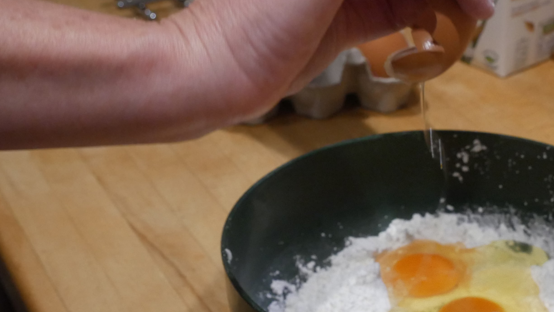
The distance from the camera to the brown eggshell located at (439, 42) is 673 mm.
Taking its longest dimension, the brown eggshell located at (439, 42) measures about 49 mm.
